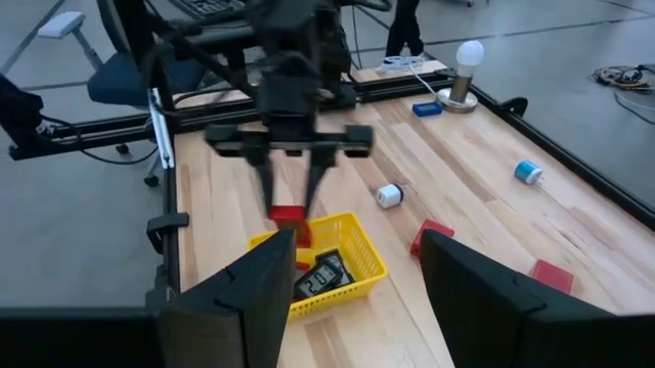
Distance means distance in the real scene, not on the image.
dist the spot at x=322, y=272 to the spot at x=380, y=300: 3.4in
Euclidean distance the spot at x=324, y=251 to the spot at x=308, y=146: 7.7in
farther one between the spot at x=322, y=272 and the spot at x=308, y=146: the spot at x=322, y=272
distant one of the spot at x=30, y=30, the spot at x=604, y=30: the spot at x=604, y=30
